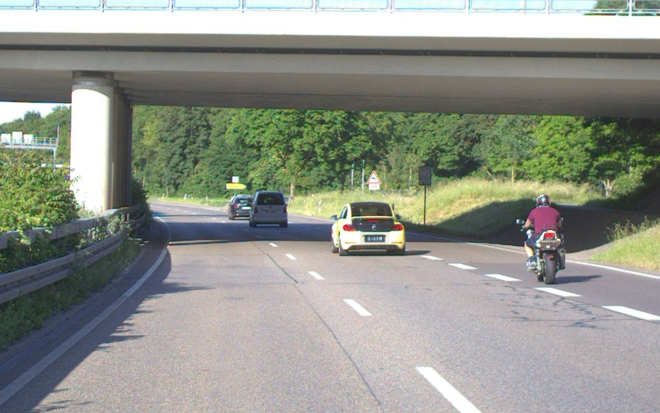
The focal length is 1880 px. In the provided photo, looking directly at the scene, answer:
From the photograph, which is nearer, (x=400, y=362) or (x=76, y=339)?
(x=400, y=362)

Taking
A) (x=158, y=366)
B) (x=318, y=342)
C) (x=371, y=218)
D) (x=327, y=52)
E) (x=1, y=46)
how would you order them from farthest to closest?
1. (x=1, y=46)
2. (x=327, y=52)
3. (x=371, y=218)
4. (x=318, y=342)
5. (x=158, y=366)

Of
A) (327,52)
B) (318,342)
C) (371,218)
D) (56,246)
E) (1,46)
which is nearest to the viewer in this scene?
(318,342)

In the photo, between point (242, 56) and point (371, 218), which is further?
point (242, 56)

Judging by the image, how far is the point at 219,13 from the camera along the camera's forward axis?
5289 centimetres

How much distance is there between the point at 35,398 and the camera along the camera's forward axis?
14.3 m

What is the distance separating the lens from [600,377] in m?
16.0

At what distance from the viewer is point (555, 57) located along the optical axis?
52.3 m

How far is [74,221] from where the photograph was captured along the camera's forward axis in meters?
27.8

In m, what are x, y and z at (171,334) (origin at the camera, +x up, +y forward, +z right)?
(-1.43, 21.15, -1.80)

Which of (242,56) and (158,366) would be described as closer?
(158,366)

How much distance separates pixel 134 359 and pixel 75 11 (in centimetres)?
3778

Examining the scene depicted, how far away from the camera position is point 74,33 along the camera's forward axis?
5607 centimetres

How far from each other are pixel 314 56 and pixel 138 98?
614 inches

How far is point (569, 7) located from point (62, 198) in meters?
24.0

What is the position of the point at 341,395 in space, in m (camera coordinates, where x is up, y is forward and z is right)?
(-1.47, 14.64, 0.09)

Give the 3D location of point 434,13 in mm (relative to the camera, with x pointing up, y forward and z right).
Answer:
(5148, 50610, 2798)

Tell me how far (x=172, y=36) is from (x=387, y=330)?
3428 centimetres

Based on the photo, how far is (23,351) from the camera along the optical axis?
18.1 meters

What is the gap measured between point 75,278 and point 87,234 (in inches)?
118

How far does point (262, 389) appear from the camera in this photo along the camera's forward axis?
15.0 metres

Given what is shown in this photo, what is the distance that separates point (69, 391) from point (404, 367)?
354 cm

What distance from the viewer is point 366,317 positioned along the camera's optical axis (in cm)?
2403
